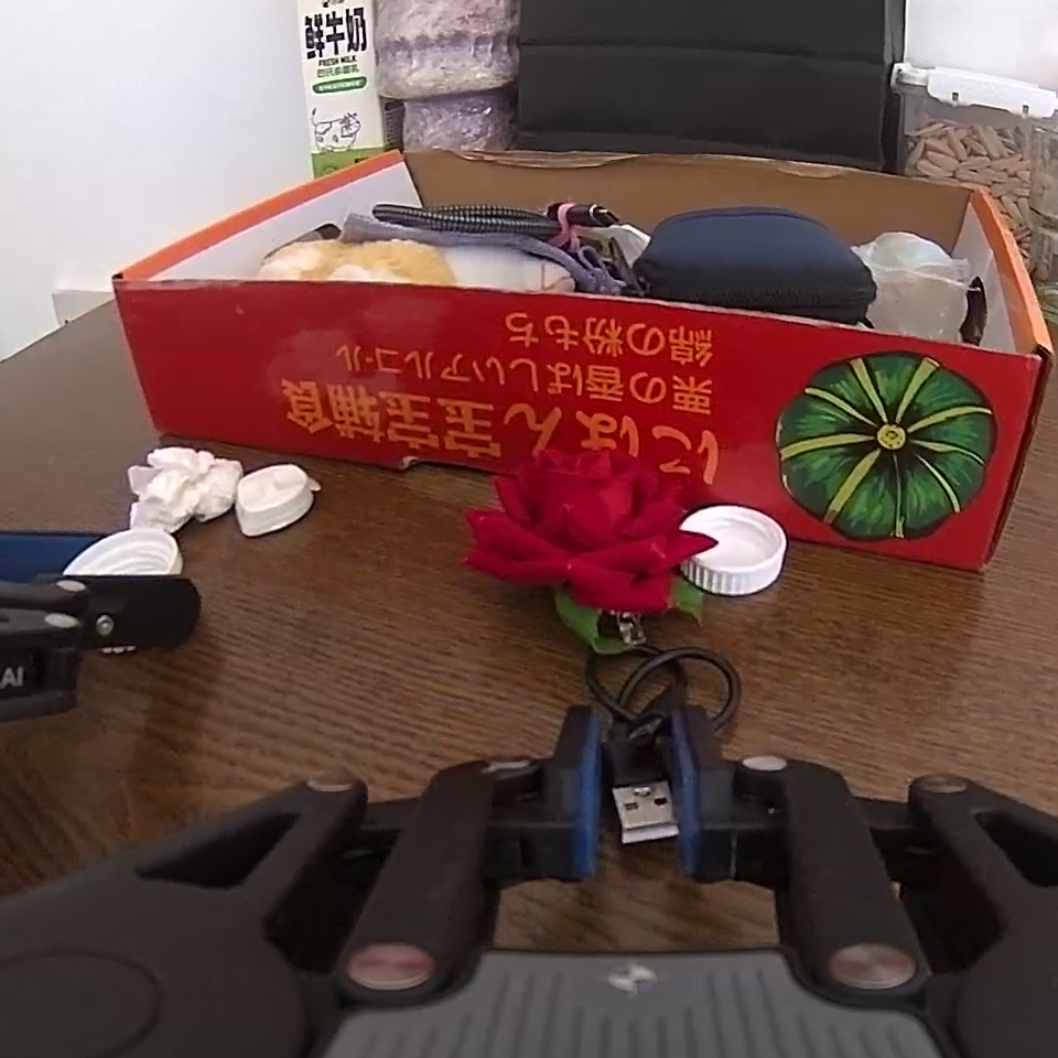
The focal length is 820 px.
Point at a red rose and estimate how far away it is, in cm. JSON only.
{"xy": [592, 525], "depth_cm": 20.0}
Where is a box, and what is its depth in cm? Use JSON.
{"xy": [752, 406], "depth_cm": 21.7}
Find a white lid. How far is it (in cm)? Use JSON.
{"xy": [745, 564], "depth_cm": 21.8}
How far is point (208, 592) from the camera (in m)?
0.22
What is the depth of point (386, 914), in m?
0.06
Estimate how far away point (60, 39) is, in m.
0.76
